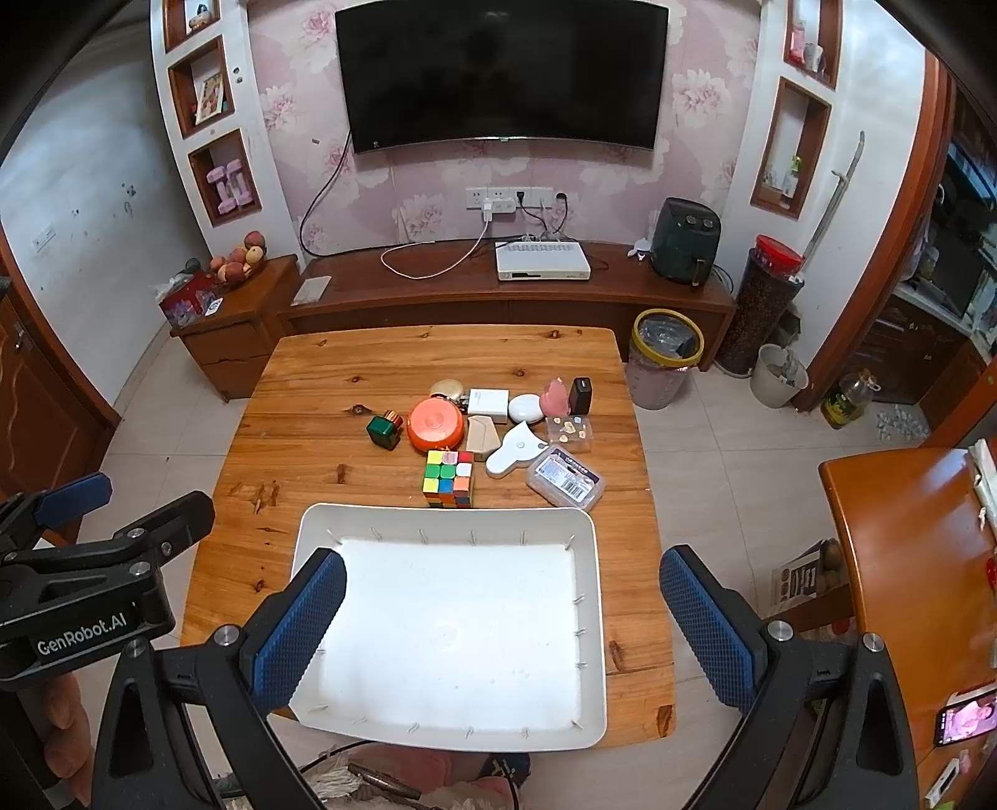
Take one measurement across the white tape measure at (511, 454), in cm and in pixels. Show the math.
Actual span ≈ 7.9 cm
Edges: (491, 475), (533, 433)
Span in the image = √((533 − 491)² + (475 − 433)²) = 59 px
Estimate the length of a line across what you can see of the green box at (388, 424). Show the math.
Actual span ≈ 5.2 cm
Edges: (375, 445), (396, 413)
Span in the image = √((396 − 375)² + (445 − 413)²) = 38 px
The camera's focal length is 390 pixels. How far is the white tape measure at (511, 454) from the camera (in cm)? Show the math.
Depth = focal length × actual span ÷ span in the image = 390 × 7.9 ÷ 59 = 52.2 cm
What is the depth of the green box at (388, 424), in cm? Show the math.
Depth = focal length × actual span ÷ span in the image = 390 × 5.2 ÷ 38 = 53.4 cm
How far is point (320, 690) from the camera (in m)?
0.332
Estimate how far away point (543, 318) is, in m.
1.307
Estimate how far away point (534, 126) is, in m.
0.967
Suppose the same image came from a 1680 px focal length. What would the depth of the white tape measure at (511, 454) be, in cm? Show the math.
Depth = focal length × actual span ÷ span in the image = 1680 × 7.9 ÷ 59 = 224.9 cm
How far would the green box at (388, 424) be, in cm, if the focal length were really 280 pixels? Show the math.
Depth = focal length × actual span ÷ span in the image = 280 × 5.2 ÷ 38 = 38.3 cm
